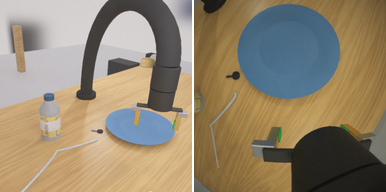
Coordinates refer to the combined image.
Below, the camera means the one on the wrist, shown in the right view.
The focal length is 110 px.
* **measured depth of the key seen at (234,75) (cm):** 22.8
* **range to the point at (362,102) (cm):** 23.9
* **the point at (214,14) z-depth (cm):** 20.9
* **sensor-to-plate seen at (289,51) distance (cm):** 22.2
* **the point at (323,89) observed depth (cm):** 23.5
